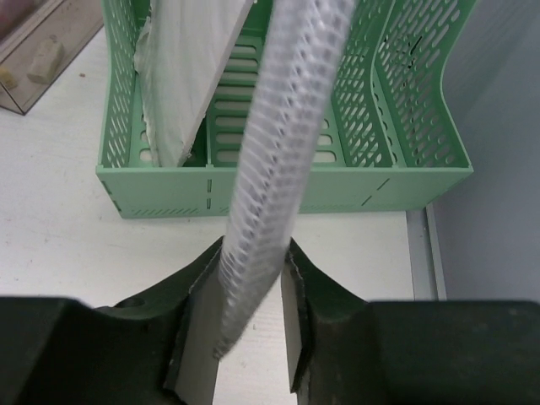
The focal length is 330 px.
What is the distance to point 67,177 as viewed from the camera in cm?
32.1

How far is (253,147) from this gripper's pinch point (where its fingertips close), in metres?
0.065

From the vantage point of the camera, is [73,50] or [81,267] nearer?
[81,267]

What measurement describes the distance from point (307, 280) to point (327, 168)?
193mm

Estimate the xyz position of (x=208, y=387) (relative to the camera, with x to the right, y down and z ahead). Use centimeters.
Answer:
(-1.7, 5.0, 9.1)

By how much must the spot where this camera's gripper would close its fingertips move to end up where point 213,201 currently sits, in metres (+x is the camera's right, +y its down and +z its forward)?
(-0.045, -0.022, 0.151)

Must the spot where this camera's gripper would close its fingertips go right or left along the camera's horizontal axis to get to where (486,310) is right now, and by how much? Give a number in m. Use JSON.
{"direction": "right", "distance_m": 0.028}

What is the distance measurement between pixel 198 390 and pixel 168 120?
23.2 centimetres

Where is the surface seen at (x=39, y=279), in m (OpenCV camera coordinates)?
(-0.197, 0.062, 0.279)

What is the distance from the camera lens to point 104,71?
15.01 inches

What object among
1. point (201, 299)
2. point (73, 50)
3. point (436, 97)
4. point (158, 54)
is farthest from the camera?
point (73, 50)

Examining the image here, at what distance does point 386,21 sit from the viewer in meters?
0.297

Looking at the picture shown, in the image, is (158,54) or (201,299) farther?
(158,54)

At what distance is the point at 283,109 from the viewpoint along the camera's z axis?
0.086 m

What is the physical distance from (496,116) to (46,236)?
18.35 inches

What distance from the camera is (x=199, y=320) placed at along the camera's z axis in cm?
7.5

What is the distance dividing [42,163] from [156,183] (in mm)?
150

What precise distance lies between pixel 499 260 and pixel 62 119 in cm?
46.8

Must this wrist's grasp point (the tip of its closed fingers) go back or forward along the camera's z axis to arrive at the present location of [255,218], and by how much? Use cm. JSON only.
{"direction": "back", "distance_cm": 5.1}

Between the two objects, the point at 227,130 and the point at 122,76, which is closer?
the point at 122,76

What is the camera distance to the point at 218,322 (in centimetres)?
10.2

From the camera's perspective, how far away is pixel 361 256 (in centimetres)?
34.5

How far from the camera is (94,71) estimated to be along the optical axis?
0.379 metres

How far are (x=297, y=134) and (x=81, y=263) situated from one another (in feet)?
0.907

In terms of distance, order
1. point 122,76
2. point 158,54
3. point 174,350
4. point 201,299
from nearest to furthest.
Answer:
point 174,350 < point 201,299 < point 158,54 < point 122,76

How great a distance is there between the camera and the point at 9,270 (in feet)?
0.912

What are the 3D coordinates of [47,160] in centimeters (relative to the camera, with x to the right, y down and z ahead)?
(-22.1, -4.6, 32.5)
